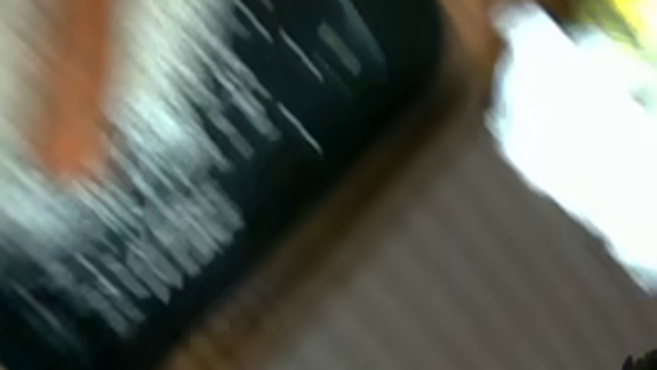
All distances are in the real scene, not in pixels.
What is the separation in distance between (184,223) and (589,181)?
19.4 cm

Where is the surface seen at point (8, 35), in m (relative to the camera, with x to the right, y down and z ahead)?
(-0.101, -0.047, 0.241)

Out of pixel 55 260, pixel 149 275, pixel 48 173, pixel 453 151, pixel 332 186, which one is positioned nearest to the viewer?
pixel 48 173

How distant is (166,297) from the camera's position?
0.958 feet

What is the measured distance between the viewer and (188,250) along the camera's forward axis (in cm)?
29.3

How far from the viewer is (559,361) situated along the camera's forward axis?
42.0cm

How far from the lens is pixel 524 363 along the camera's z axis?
15.99 inches

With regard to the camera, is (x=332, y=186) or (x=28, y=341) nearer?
(x=28, y=341)

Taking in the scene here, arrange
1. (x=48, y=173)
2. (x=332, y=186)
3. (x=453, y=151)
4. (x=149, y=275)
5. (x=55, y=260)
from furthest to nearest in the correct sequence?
(x=453, y=151)
(x=332, y=186)
(x=149, y=275)
(x=55, y=260)
(x=48, y=173)

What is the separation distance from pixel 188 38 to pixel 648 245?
10.06 inches

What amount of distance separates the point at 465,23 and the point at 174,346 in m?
0.179

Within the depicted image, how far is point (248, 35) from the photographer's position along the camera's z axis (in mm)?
288

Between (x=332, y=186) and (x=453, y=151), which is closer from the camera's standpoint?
(x=332, y=186)

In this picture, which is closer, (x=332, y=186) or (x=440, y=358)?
(x=332, y=186)

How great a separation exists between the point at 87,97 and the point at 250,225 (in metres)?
0.093

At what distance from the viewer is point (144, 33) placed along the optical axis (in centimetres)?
26.5

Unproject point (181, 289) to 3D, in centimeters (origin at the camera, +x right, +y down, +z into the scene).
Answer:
(-5.4, 3.8, 29.4)

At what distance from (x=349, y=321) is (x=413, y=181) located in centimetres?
6.4

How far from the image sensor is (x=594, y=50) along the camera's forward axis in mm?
353

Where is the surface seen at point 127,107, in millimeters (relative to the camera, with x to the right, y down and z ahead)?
(-69, -26, 267)

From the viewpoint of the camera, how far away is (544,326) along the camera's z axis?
408 millimetres

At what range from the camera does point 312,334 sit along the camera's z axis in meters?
0.332

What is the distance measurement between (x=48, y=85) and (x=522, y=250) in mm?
242
